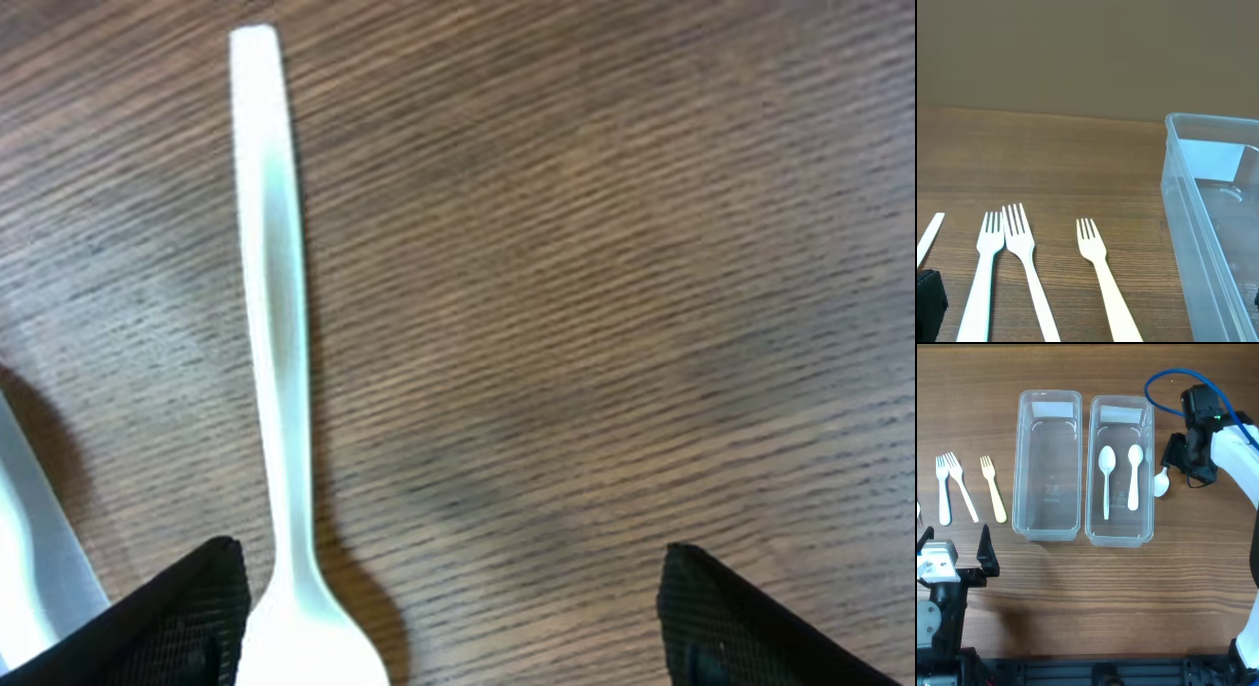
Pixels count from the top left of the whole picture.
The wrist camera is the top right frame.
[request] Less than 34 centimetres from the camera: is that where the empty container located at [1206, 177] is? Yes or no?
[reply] No
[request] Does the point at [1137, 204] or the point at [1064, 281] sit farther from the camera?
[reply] The point at [1137, 204]
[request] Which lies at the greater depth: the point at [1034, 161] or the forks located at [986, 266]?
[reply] The point at [1034, 161]
